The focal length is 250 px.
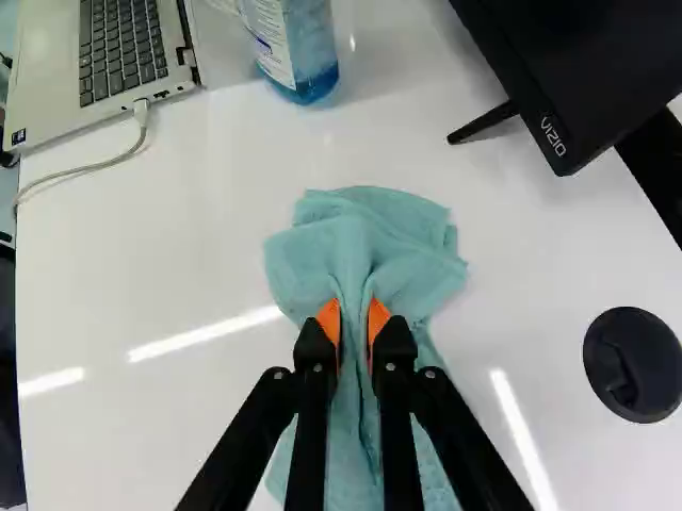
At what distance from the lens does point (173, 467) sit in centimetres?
18.4

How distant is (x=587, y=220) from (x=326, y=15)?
0.288 m

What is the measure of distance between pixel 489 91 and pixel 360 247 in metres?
0.238

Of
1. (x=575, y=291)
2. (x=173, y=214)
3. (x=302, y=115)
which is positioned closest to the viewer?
(x=575, y=291)

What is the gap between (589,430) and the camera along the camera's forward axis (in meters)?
0.184

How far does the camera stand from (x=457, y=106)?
26.2cm

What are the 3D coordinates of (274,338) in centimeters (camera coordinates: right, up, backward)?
(-6.3, -5.9, -20.7)

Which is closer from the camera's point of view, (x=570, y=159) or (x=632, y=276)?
(x=570, y=159)

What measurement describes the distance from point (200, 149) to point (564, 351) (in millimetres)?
376

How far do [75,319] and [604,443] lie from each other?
1.434 ft

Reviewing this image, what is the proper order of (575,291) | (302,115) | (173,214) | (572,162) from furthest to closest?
1. (302,115)
2. (173,214)
3. (575,291)
4. (572,162)

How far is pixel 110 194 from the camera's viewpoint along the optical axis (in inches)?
9.60

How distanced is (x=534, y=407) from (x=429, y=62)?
1.140 ft

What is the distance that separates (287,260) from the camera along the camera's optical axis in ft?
0.643

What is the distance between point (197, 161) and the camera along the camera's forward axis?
253 millimetres

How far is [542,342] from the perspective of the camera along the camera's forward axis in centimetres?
20.2

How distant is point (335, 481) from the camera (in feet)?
0.510

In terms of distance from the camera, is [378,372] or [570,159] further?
[570,159]

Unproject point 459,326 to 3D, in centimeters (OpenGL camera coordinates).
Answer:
(8.8, -4.9, -20.7)

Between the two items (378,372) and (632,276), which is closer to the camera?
(378,372)

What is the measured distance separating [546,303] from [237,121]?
33.9cm

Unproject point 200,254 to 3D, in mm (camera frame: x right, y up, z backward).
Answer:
(-135, 10, -227)

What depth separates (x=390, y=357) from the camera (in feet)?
0.413
